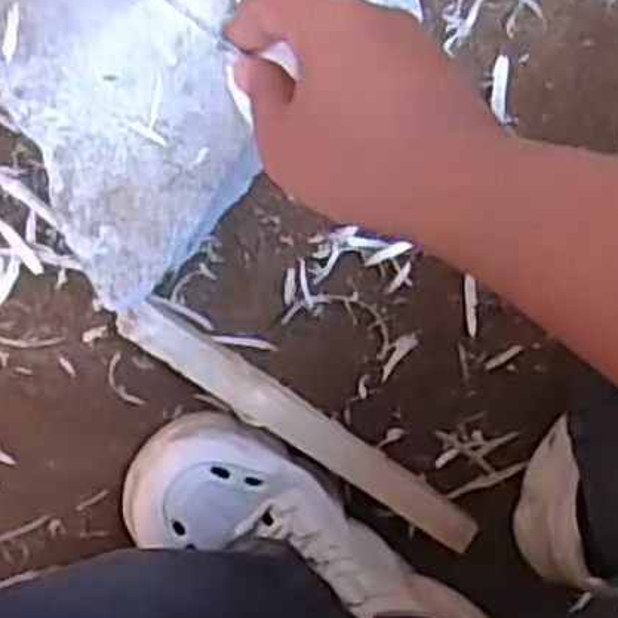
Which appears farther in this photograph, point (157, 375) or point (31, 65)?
point (157, 375)

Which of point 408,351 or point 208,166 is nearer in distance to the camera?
point 208,166

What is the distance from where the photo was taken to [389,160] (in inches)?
13.29

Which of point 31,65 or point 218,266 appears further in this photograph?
point 218,266

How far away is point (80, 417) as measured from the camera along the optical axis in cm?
59.5

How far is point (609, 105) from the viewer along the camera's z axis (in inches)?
24.51

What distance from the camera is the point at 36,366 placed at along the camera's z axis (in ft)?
1.920

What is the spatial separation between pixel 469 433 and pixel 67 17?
354mm

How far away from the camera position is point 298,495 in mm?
584

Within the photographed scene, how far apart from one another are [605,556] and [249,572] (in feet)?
0.683

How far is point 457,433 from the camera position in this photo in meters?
0.658

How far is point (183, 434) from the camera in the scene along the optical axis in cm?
58.2

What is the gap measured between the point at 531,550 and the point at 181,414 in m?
0.238

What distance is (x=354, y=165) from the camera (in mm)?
347

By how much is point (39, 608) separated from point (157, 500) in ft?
0.443

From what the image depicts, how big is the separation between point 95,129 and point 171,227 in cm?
5.9

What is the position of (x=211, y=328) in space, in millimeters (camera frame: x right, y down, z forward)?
(-56, 11, 592)

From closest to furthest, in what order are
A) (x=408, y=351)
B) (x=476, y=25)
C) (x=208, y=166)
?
(x=208, y=166) → (x=476, y=25) → (x=408, y=351)

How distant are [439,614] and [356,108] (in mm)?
361

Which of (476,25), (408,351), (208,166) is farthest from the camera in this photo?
(408,351)

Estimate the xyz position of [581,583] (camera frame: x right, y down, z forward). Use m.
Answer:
(0.161, 0.162, 0.589)

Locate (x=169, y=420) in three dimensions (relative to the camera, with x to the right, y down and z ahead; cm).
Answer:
(-8.2, 6.6, 61.1)

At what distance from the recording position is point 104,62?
491 mm
